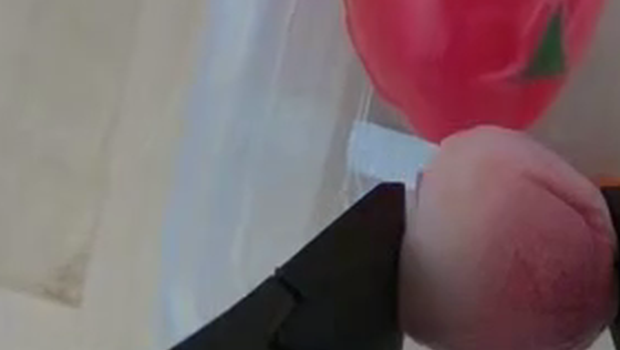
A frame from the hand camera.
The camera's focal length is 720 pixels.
Work out how far the point at [34, 60] is from the point at [344, 251]. (in centimetres)
11.4 cm.

how far apart the point at [474, 262] and the point at [494, 18]
(in centimetres)
3.8 cm.

Along the optical axis, what's the offset from the point at [474, 262] to the point at [277, 167]? (in centimetres)
7.9 cm.

I'm trying to figure out if the point at [494, 18] or the point at [34, 60] is closer to the camera. Which?
The point at [494, 18].

How far off is the point at [277, 167] from the point at [399, 169]? (in centimetres)
2.7 cm.

